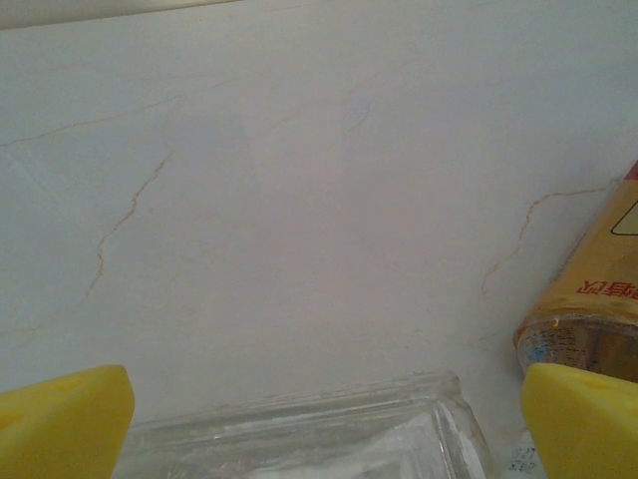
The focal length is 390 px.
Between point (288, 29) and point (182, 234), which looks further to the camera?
point (288, 29)

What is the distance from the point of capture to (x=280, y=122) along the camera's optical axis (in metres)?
0.25

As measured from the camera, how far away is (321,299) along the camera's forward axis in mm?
173

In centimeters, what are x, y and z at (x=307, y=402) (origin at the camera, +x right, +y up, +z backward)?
(-0.5, -6.1, -14.7)

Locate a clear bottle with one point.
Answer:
[300, 443]

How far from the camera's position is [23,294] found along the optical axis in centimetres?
18.6

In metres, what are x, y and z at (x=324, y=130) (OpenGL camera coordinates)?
(0.003, 0.068, -0.244)

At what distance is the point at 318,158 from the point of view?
228 millimetres

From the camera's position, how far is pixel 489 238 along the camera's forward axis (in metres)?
0.19

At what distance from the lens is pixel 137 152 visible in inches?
9.62

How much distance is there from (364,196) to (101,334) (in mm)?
141

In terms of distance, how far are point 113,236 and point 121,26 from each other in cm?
25.7

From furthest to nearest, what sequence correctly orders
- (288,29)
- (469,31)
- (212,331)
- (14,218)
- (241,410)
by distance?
(288,29) → (469,31) → (14,218) → (212,331) → (241,410)

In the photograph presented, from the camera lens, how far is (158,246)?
0.648ft

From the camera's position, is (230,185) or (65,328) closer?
(65,328)

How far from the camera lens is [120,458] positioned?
5.40 inches

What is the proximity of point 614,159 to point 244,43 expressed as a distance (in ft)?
0.90

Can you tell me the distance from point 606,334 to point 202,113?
9.84 inches
